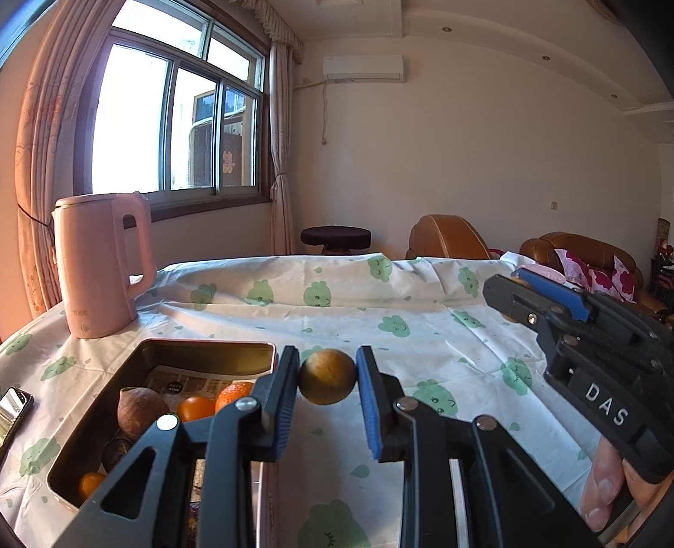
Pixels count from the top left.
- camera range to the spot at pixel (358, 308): 0.40 m
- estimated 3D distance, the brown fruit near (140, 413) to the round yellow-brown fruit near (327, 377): 0.15 m
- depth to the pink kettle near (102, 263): 0.27 m
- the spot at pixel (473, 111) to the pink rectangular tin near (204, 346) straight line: 2.84 m
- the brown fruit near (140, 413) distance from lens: 0.13 m
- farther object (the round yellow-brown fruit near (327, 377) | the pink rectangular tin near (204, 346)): the pink rectangular tin
